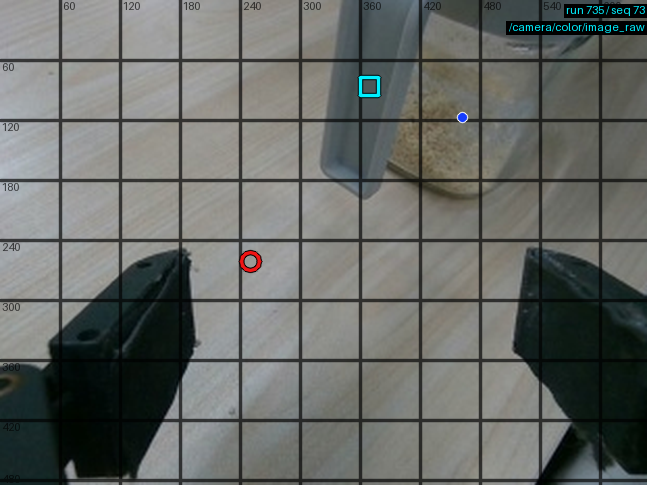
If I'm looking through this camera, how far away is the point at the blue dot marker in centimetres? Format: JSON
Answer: {"estimate_cm": 15.1}
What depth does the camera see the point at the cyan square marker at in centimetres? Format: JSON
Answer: {"estimate_cm": 12.3}
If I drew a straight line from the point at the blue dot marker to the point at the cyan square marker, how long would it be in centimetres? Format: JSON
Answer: {"estimate_cm": 4.4}
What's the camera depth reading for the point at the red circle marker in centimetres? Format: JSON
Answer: {"estimate_cm": 15.8}
